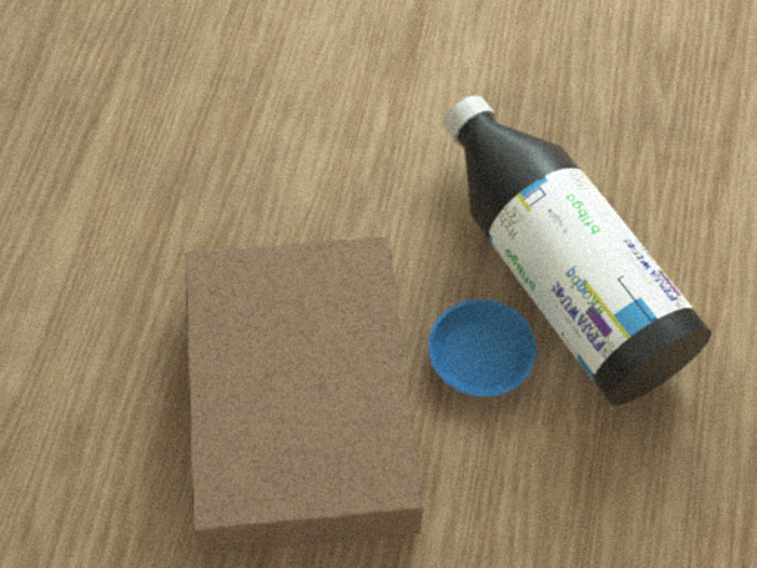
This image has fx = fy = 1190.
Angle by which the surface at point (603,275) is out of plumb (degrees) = 76
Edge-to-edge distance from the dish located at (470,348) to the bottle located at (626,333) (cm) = 1.1
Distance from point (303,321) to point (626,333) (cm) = 17.5
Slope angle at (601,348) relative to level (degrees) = 59
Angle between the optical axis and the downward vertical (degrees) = 29
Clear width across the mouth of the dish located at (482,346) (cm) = 5.8
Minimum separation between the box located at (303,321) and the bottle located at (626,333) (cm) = 5.4
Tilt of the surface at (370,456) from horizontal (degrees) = 0
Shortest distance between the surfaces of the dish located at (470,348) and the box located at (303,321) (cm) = 1.7
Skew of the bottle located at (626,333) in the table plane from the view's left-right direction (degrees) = 59
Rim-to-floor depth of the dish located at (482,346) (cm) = 0.9
